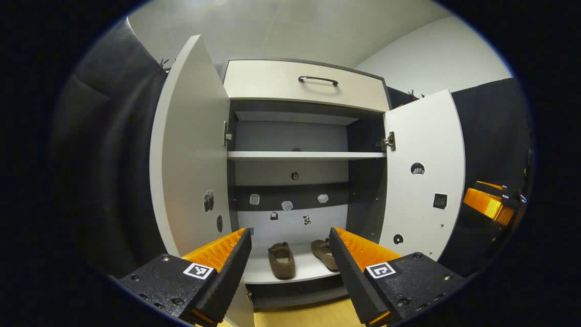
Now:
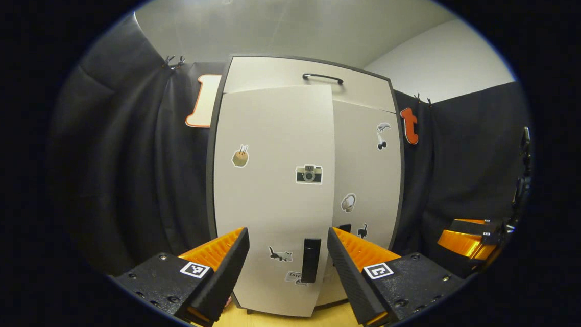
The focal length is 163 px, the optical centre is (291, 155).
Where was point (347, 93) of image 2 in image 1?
[342, 95]
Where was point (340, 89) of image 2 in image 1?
[335, 91]
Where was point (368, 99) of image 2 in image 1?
[363, 100]
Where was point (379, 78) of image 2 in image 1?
[373, 78]
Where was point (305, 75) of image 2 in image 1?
[300, 78]
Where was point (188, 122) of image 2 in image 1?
hidden
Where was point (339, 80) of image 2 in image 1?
[334, 82]
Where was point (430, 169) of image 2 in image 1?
hidden
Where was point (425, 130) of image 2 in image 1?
hidden
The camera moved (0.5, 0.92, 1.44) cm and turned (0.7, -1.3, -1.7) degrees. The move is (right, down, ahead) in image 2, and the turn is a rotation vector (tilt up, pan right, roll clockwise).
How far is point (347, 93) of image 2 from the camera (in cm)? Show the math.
Match in image 1: (342, 95)
Lens distortion: too large to triangulate
Depth ≈ 41.4 cm
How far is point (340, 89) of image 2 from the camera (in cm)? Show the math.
Match in image 1: (335, 91)
Lens distortion: too large to triangulate
Depth ≈ 41.1 cm
